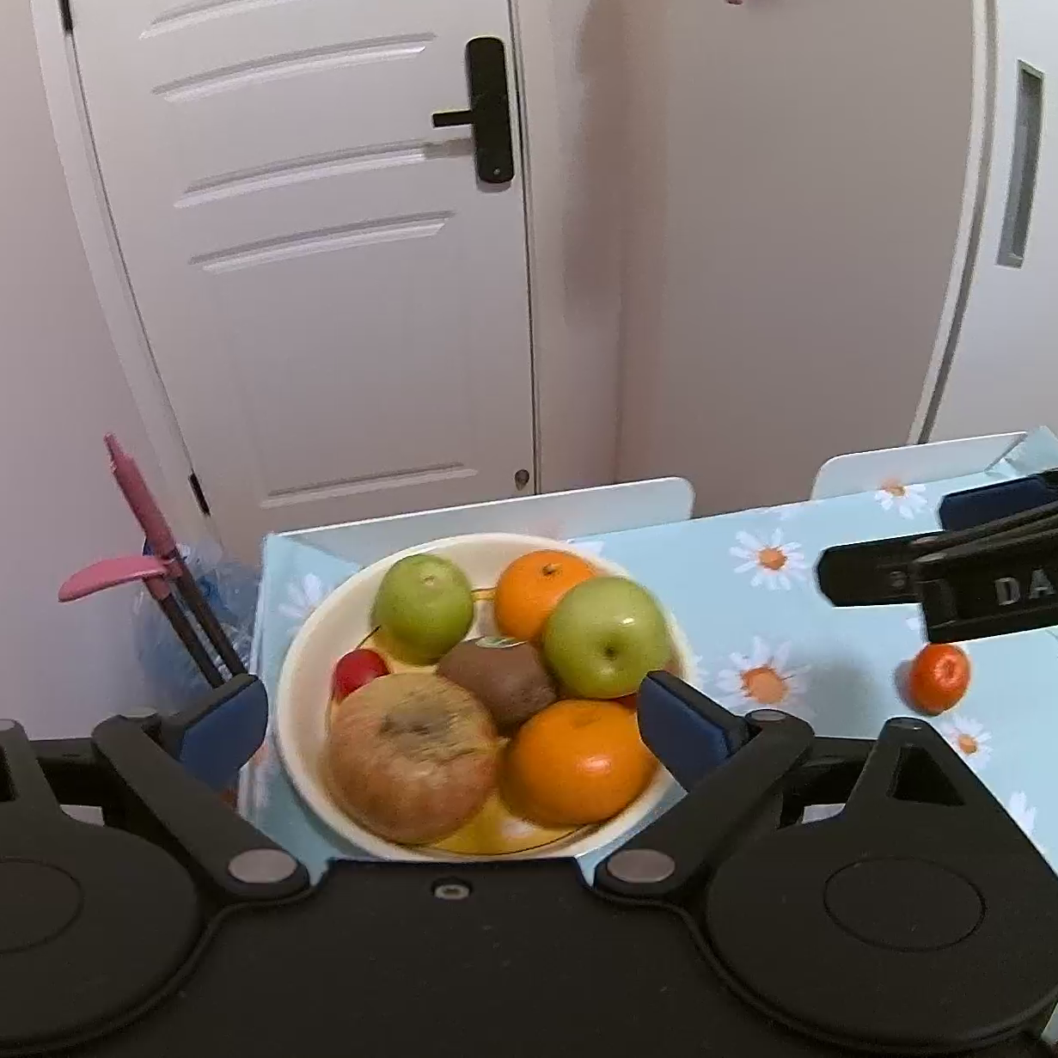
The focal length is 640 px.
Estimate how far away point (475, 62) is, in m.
0.876
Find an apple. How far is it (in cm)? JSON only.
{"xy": [606, 637], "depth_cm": 25.8}
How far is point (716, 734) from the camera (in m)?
0.103
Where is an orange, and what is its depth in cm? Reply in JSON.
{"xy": [577, 761], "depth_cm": 24.3}
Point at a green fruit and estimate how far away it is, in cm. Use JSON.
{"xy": [425, 609], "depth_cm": 31.9}
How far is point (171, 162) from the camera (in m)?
0.926
